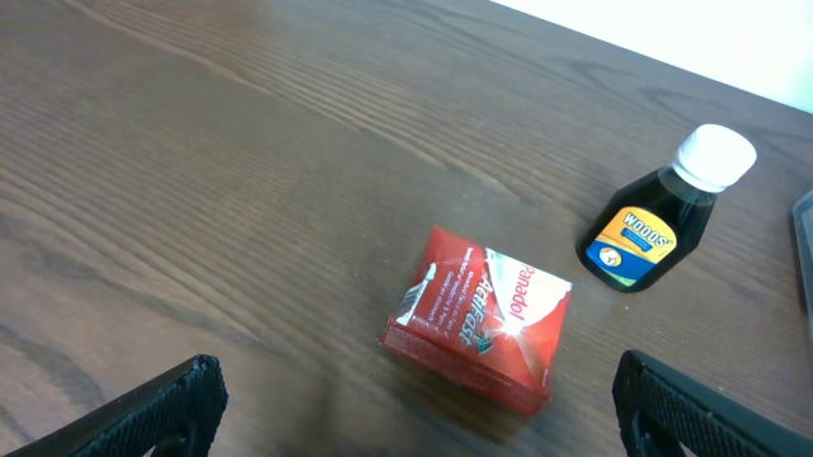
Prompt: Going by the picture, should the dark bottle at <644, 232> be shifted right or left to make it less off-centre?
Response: left

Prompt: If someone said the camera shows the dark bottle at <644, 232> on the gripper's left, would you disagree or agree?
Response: disagree

